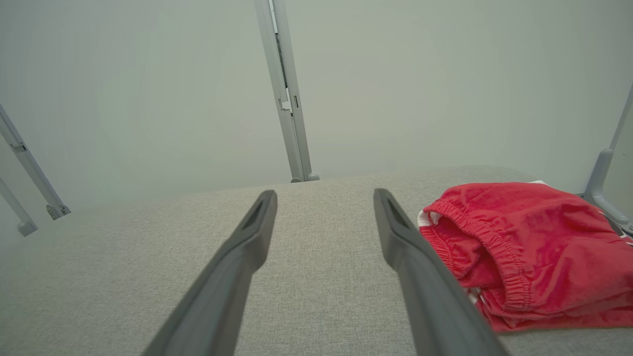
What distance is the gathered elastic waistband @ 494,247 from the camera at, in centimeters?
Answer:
Looks like 20.1 centimeters.
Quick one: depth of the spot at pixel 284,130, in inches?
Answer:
The spot at pixel 284,130 sits about 30.3 inches away.
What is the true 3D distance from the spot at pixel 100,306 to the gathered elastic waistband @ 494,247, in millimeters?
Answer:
Around 426 millimeters, point to point.
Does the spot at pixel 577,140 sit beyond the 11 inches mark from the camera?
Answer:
Yes.
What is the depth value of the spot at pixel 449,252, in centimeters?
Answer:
It's 22.1 centimeters away.
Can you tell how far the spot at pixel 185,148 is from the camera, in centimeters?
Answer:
Roughly 81.6 centimeters from the viewpoint.
